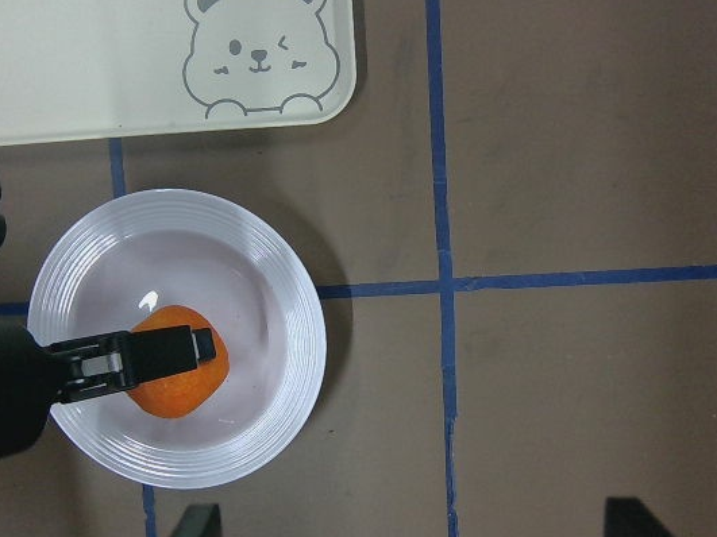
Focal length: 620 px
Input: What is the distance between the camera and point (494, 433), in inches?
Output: Around 18.6 in.
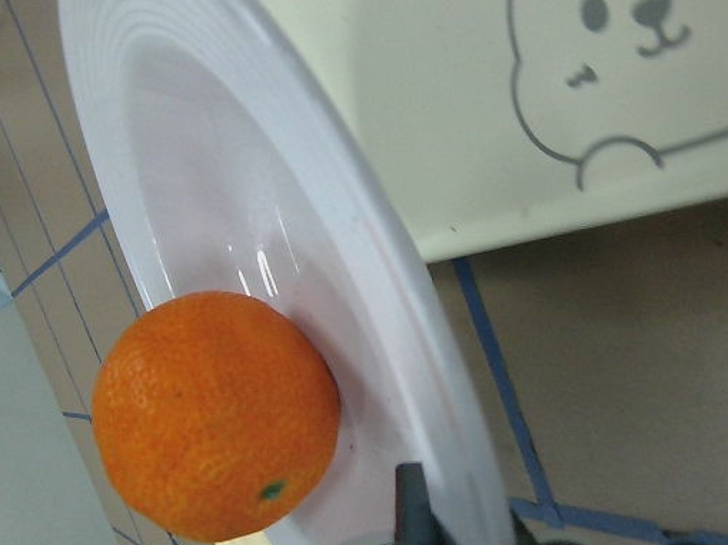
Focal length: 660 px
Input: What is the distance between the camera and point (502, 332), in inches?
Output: Around 10.7 in.
